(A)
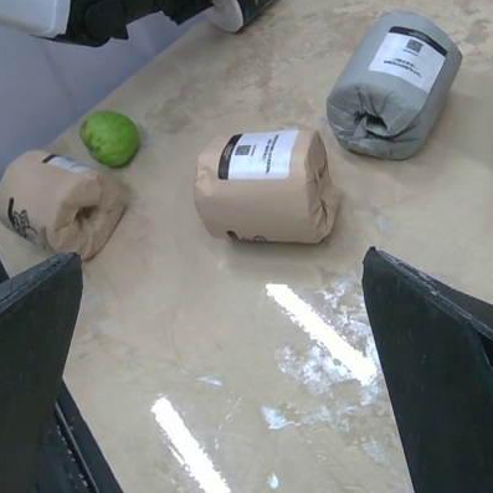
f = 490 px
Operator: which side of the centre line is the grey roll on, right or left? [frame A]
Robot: right
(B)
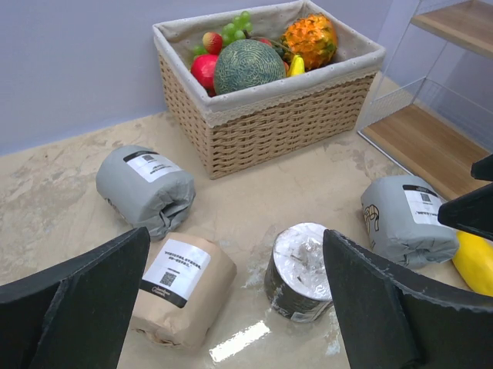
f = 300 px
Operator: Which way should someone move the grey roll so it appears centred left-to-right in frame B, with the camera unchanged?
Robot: right
